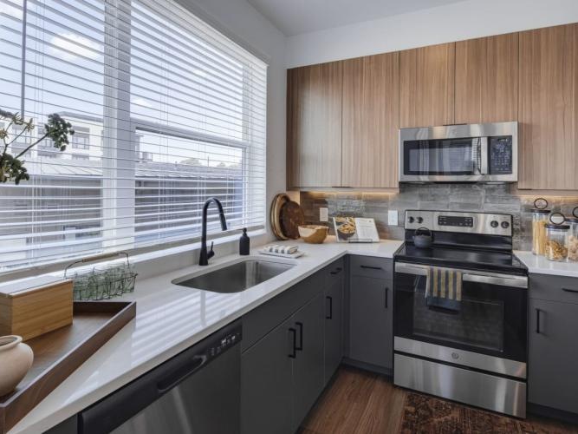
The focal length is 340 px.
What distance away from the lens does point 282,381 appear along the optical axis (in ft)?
5.37

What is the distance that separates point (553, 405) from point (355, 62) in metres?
2.63

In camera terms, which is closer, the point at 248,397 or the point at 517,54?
the point at 248,397

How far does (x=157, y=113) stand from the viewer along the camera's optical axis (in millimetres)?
1793

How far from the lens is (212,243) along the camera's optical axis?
6.98 feet

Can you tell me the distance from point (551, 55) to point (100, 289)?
284 centimetres

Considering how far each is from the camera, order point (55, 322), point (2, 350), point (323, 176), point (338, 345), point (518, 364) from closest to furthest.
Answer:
point (2, 350) → point (55, 322) → point (518, 364) → point (338, 345) → point (323, 176)

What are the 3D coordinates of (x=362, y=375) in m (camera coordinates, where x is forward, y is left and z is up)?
(2.48, -0.53, -1.14)

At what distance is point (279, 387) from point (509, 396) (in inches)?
56.2

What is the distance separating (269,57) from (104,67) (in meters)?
1.51

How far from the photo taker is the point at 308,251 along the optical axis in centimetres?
244

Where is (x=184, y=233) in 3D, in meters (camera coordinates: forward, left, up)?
(2.05, 0.62, -0.10)

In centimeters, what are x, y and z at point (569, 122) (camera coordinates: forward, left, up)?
(213, -174, 58)

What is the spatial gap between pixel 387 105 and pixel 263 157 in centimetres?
104

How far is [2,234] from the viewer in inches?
46.8

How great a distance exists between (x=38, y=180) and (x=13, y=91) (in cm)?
31

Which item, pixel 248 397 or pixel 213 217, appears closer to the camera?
pixel 248 397

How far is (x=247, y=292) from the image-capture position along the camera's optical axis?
149 centimetres

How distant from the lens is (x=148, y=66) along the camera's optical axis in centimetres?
174

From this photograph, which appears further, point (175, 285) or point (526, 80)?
point (526, 80)

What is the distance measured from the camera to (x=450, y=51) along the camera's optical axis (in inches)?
96.1

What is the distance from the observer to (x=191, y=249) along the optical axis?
79.4 inches

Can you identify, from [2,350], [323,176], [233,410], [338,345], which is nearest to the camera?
[2,350]
